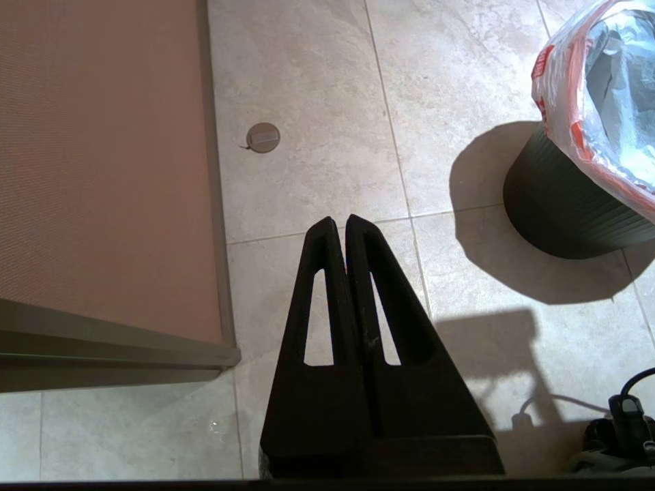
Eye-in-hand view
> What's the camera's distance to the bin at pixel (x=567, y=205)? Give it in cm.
Looks like 59.4 cm.
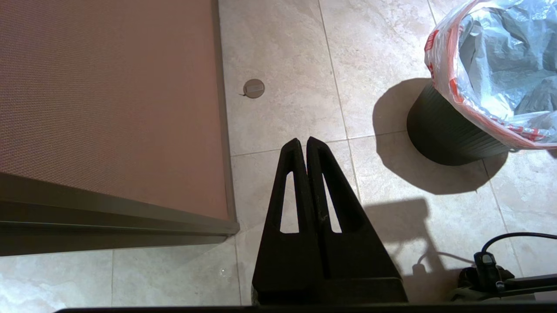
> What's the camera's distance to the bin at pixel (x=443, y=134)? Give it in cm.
Looks like 59.3 cm.
